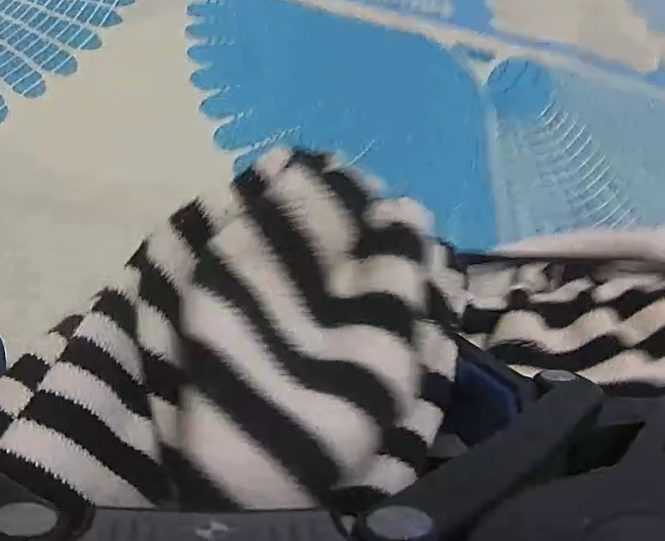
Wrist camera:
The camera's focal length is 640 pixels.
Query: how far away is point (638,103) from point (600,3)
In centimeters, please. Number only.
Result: 9.7
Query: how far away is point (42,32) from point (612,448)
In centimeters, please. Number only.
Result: 23.9
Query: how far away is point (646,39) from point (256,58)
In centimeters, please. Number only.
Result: 27.7
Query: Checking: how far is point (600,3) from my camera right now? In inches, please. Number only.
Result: 14.6
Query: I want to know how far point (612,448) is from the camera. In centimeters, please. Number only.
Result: 9.2
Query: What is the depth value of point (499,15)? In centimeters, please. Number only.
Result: 31.9
